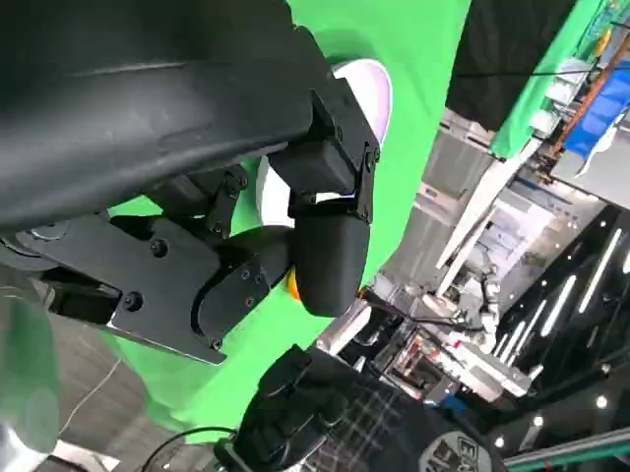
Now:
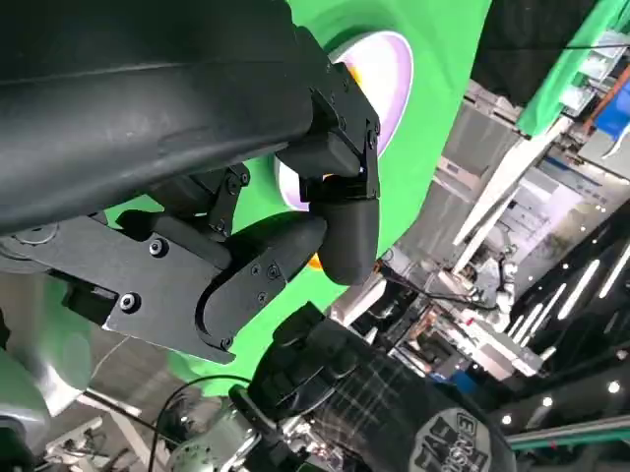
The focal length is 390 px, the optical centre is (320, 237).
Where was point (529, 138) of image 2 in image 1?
[503, 160]
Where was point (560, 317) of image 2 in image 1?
[543, 334]
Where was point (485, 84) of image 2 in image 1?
[458, 110]
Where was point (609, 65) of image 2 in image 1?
[573, 90]
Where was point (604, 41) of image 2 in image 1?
[567, 68]
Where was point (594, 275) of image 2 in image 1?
[572, 291]
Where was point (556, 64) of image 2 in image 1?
[524, 90]
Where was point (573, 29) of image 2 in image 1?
[537, 57]
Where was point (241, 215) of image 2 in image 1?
hidden
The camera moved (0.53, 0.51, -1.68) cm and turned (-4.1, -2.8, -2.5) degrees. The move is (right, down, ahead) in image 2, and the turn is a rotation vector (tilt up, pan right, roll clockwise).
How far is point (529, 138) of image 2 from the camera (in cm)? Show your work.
Same point in image 1: (503, 160)
Lens distortion: small
Without the rotation = (503, 160) rotated by (4.1, 2.8, 2.5) degrees = (534, 137)
Disparity in x = 534 − 529 = 5 px, too small to triangulate
Estimated depth ≈ 113.6 cm
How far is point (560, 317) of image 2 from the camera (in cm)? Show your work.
Same point in image 1: (543, 334)
Lens distortion: small
Without the rotation = (543, 334) rotated by (4.1, 2.8, 2.5) degrees = (561, 317)
Disparity in x = 561 − 560 = 1 px, too small to triangulate
Estimated depth ≈ 457.5 cm
